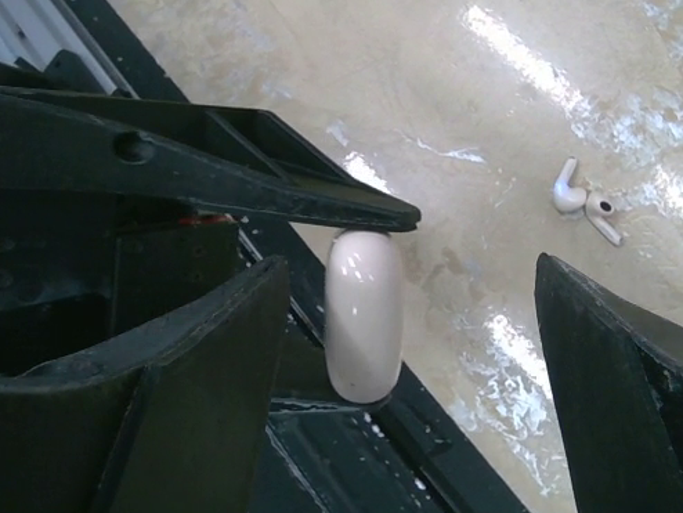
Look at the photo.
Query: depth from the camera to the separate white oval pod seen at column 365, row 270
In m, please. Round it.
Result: About 0.15 metres.
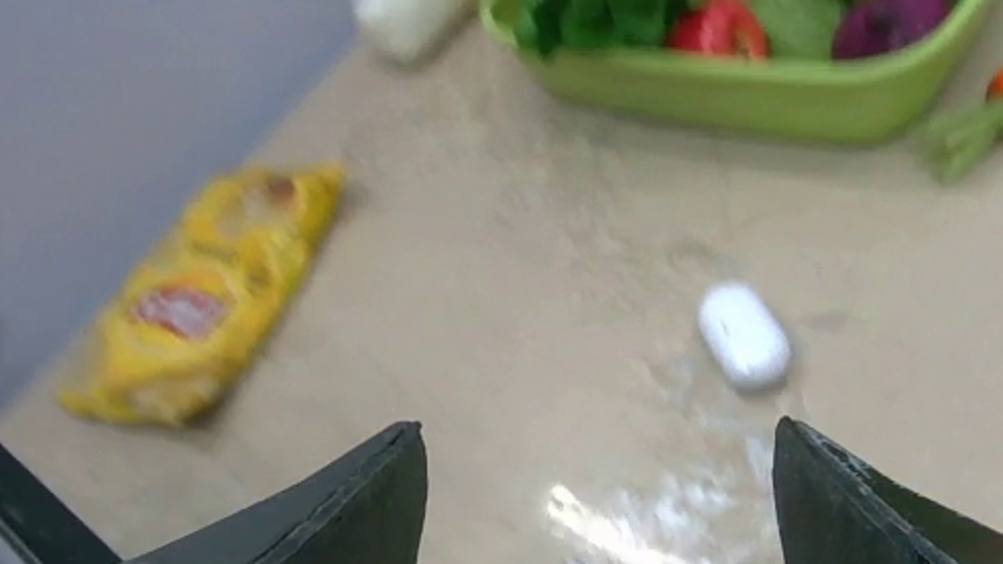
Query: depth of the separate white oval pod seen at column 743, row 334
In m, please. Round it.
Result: About 0.43 metres.
